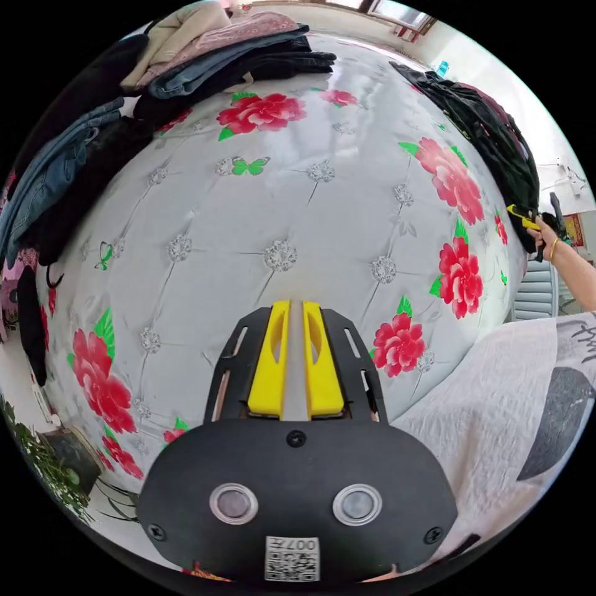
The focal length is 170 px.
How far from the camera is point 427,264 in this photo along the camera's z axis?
210mm

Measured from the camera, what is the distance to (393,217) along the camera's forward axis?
207mm

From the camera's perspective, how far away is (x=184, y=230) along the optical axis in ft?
0.607

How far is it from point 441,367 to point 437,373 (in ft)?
0.036

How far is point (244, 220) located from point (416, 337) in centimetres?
27.4

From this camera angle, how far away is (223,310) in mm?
192

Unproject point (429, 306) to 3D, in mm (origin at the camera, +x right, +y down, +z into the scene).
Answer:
(185, 5, 210)

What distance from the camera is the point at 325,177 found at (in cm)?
20.1

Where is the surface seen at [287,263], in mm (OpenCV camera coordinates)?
(-15, -45, 198)

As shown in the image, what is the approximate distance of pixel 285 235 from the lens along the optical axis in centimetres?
19.8

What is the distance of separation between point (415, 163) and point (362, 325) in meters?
0.306

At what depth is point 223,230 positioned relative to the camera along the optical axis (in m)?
0.191

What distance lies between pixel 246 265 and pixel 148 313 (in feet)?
0.494

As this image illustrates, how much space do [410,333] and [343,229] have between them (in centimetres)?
16.3

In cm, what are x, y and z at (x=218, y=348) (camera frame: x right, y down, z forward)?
(-9.7, 5.5, 19.2)

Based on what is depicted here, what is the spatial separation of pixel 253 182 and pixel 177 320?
203mm

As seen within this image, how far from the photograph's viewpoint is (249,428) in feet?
0.159

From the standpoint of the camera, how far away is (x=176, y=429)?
0.603 feet
